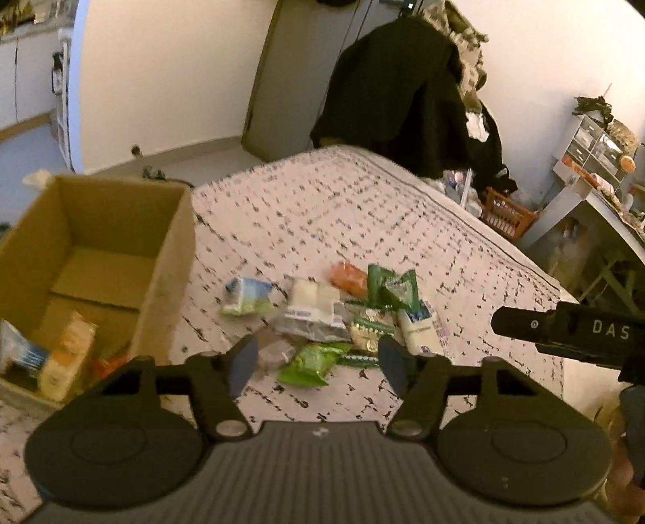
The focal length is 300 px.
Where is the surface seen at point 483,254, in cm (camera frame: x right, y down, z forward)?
(30.1, -2.6, 49.3)

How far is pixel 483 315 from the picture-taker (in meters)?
0.368

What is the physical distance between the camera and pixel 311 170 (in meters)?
0.513

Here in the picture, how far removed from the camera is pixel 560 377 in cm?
30.7

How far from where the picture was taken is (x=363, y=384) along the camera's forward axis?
10.23 inches

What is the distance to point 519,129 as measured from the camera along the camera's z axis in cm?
78.2

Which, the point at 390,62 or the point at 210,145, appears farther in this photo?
the point at 210,145

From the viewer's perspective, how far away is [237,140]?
1.542 m

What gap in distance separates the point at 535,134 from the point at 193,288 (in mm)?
1092

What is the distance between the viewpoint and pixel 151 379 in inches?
2.89

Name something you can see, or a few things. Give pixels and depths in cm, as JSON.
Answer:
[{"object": "bed", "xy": [323, 209], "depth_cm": 44.6}]

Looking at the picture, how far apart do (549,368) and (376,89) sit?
2.073 feet

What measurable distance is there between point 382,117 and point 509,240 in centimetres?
41.1

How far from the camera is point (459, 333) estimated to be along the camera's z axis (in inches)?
13.16

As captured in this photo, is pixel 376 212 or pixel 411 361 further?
pixel 376 212

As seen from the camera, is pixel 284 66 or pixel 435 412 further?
pixel 284 66

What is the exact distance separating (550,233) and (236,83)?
5.031ft

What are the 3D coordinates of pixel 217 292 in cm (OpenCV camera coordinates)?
(-10.5, 2.5, 29.6)
